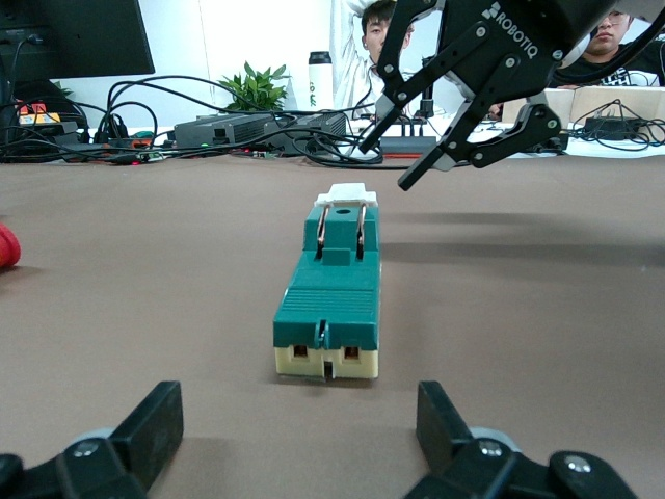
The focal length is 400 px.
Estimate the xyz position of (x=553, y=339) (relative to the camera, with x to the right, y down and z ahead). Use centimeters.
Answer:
(10.6, 4.1, 19.4)

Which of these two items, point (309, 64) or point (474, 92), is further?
point (309, 64)

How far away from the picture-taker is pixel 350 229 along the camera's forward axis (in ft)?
0.723

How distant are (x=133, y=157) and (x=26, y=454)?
0.643 meters

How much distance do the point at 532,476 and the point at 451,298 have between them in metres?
0.137

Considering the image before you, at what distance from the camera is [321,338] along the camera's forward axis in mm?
163

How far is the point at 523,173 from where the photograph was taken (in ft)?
1.747

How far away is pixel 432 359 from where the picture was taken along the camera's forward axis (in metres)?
0.184

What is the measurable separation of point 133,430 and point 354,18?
182.2cm

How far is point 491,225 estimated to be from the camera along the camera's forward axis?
0.350 m

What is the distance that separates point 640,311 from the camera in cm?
21.5

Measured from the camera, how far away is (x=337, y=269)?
20.6cm

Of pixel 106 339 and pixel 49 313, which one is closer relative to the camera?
pixel 106 339

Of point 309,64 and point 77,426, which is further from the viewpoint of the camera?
point 309,64

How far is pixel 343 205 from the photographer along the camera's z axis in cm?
24.9

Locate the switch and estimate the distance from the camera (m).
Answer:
[328,295], 0.182 m

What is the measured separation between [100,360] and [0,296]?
0.121 m

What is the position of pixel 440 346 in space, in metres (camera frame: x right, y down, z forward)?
(0.050, 0.044, 0.193)
